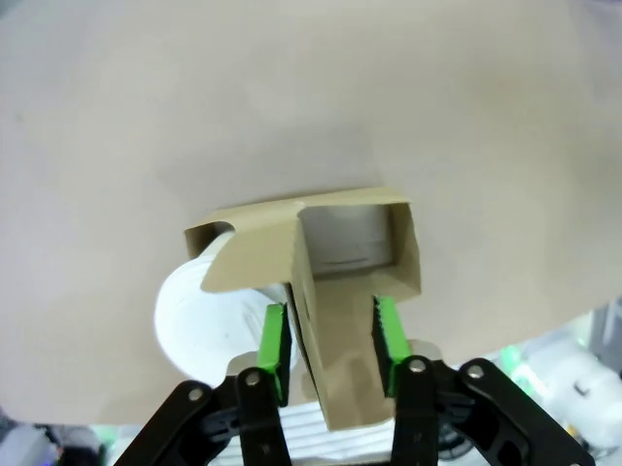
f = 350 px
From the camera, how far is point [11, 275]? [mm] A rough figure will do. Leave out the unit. 356
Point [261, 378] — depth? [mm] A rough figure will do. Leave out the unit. 100
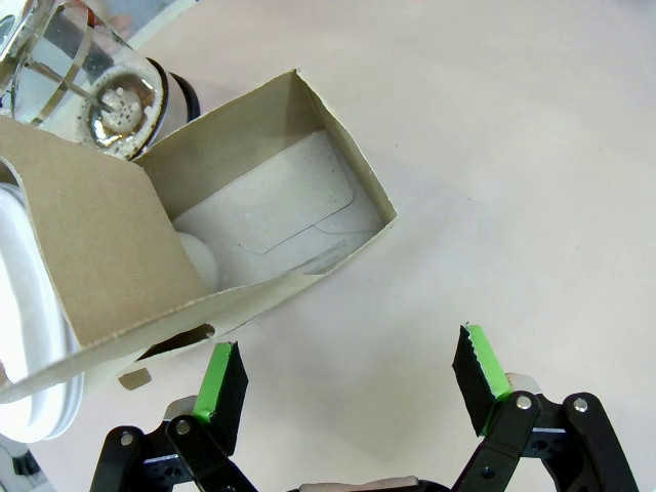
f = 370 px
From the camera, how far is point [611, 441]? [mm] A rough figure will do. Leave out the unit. 66
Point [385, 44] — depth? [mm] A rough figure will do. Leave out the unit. 244
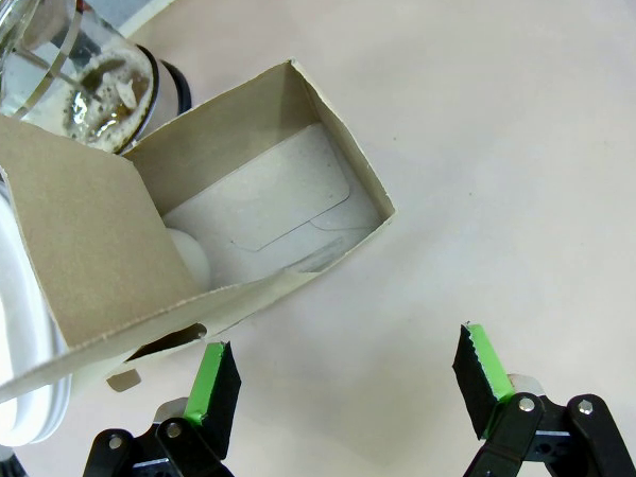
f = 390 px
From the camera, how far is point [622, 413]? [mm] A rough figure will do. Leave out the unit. 197
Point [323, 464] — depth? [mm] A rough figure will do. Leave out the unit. 229
